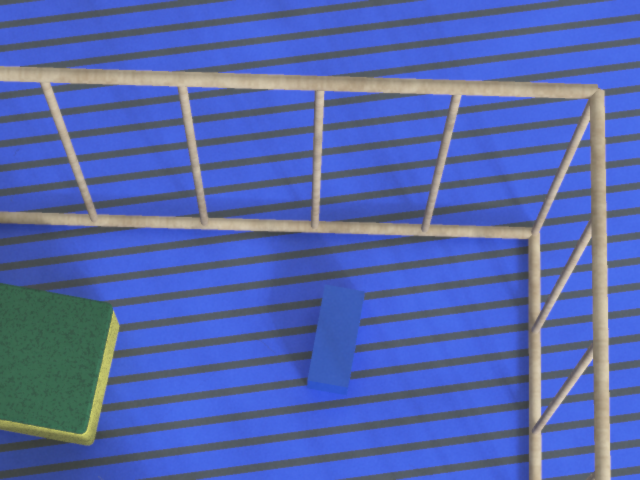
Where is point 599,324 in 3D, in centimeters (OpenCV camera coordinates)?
(9.7, 2.9, 64.1)

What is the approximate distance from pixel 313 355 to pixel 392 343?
41mm

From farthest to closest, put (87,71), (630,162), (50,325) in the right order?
1. (630,162)
2. (50,325)
3. (87,71)

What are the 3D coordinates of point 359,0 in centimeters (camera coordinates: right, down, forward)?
(1.9, -11.3, 87.8)

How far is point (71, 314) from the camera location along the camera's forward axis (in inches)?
31.38

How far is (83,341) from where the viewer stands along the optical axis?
0.794 metres

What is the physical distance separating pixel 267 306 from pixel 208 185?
0.208 ft

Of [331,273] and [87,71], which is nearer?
[87,71]

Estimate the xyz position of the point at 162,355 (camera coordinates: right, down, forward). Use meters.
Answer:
(-0.070, 0.052, 0.829)

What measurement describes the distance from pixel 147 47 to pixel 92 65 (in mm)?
27

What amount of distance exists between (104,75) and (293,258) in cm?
20.1

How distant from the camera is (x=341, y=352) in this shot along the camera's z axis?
0.813 m

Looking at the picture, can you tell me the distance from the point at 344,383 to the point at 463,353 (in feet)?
0.195

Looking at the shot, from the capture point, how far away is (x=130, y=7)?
2.871 feet

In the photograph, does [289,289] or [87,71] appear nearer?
[87,71]

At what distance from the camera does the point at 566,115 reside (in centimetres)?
86.3

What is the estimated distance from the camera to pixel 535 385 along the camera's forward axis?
32.33 inches

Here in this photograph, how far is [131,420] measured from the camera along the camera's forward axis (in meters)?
0.821

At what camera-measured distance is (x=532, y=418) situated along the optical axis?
0.817 meters

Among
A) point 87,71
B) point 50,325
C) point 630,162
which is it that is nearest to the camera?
point 87,71

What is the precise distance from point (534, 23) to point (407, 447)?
212mm

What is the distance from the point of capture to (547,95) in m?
0.666
